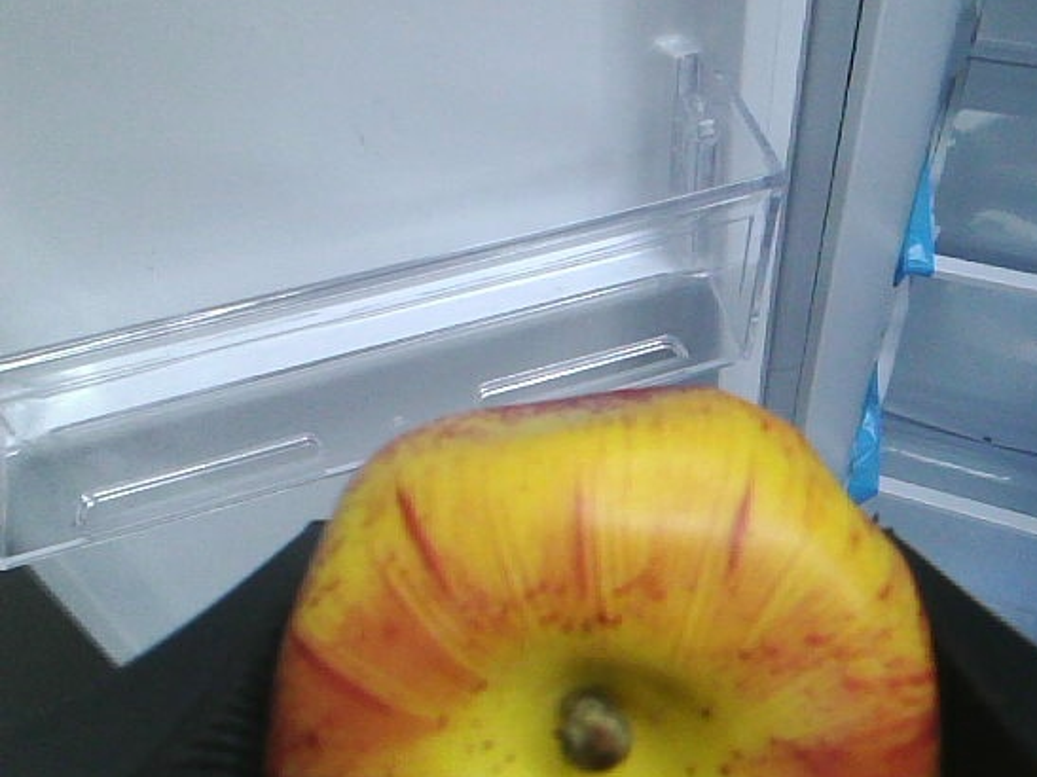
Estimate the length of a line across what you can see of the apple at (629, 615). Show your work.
Physical size ≈ 5.9 cm
Endpoints: (292, 615), (924, 615)
Size in the image = 924 - 292 = 632 px
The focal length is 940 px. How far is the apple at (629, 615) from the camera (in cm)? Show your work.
Depth = focal length · physical size / size in the image = 940 · 5.9 / 632 = 8.8 cm
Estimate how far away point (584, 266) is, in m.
0.38
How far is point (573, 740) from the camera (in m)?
0.08
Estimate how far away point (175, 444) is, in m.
0.33
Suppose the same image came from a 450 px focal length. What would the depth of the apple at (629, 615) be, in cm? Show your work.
Depth = focal length · physical size / size in the image = 450 · 5.9 / 632 = 4.2 cm
